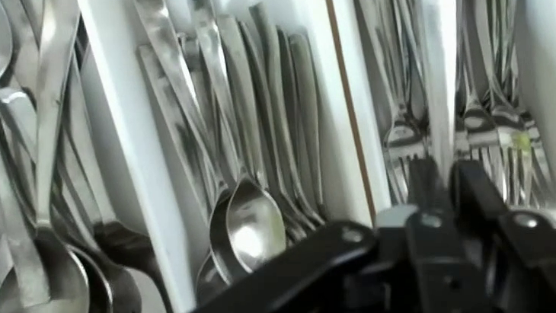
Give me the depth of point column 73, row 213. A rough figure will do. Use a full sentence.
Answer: Measured from the camera, point column 73, row 213 is 36 centimetres away.
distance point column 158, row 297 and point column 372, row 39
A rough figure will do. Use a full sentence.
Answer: Point column 158, row 297 and point column 372, row 39 are 21 centimetres apart.
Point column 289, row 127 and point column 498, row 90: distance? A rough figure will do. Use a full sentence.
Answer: The estimated distance from point column 498, row 90 to point column 289, row 127 is 13 centimetres.
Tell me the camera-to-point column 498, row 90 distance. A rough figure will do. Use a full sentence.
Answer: Point column 498, row 90 has a depth from the camera of 33 centimetres.
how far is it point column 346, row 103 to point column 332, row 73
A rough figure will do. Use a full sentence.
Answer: A straight line from point column 346, row 103 to point column 332, row 73 would be 2 centimetres long.
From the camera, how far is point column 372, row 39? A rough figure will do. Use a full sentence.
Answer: The camera sees point column 372, row 39 at a depth of 32 centimetres.
